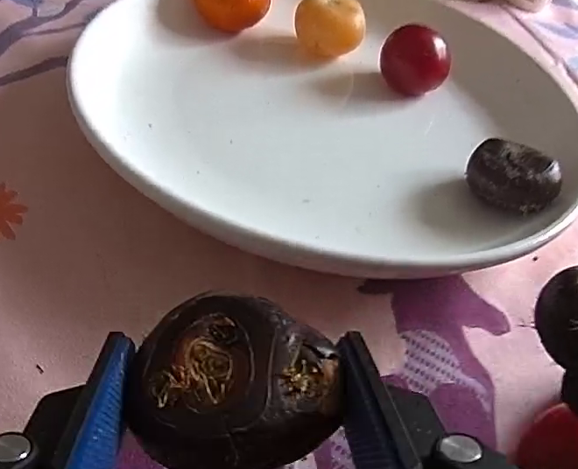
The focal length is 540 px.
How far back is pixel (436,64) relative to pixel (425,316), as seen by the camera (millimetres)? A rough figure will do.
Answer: 71 mm
